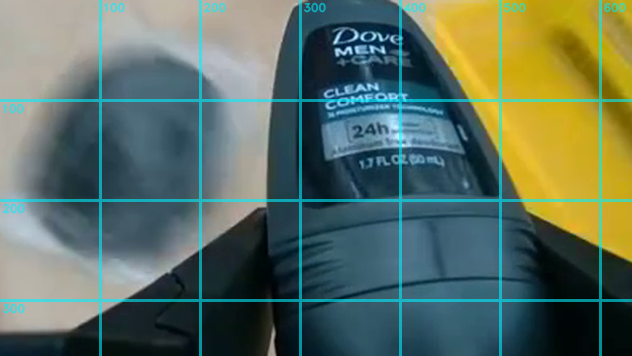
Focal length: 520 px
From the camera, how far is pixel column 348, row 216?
80 mm

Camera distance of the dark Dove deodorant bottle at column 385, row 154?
84 mm

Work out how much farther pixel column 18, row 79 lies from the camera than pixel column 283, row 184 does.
143 mm

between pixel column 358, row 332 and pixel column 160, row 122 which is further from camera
pixel column 160, row 122

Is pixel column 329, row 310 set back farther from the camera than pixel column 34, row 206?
no

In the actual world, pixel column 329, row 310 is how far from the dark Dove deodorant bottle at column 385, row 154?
26 mm

